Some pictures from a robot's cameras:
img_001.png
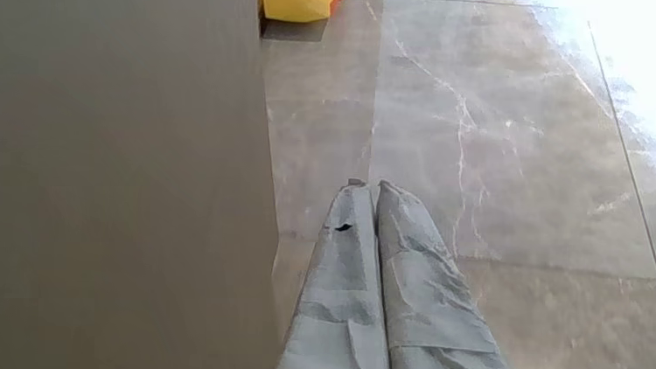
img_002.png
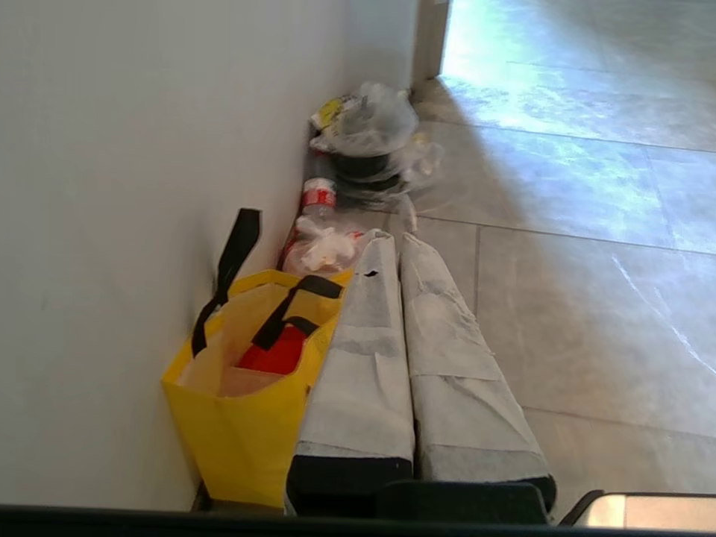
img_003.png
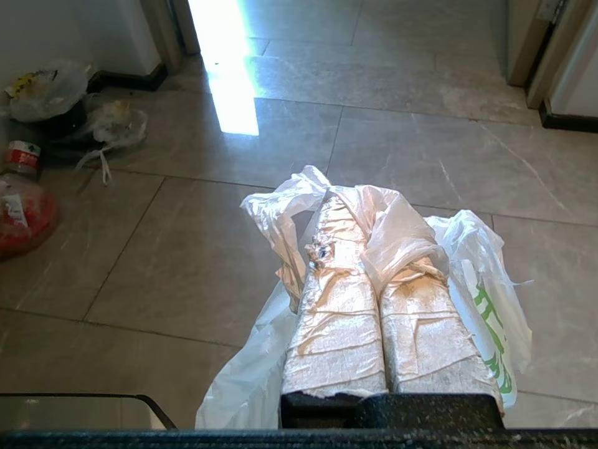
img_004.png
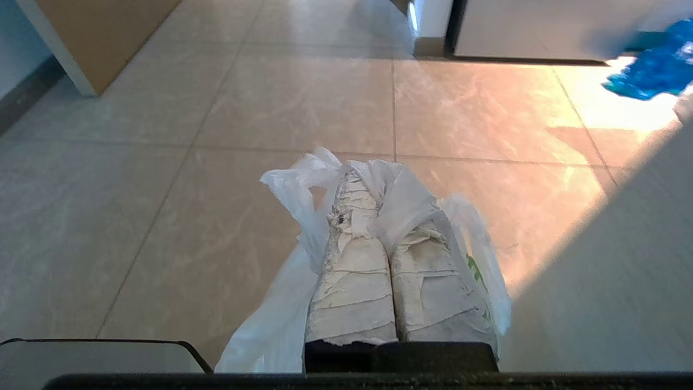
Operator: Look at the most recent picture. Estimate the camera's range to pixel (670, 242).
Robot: About 16.9 centimetres.
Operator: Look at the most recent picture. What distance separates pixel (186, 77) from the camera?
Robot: About 130.4 centimetres.
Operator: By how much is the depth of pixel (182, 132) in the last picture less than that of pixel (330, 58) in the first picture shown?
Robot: 21.7 centimetres.
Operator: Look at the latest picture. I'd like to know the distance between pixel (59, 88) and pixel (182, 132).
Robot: About 57.2 centimetres.
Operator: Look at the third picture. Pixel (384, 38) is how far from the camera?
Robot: About 150.8 centimetres.
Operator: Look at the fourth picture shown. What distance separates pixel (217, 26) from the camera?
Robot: About 155.6 centimetres.
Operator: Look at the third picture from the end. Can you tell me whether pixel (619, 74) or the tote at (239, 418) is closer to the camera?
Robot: The tote at (239, 418).
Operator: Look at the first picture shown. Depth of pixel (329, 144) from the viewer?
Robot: About 112.3 centimetres.
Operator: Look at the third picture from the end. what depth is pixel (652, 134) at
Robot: About 129.2 centimetres.
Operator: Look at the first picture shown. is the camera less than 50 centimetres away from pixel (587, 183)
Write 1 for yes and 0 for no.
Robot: 0
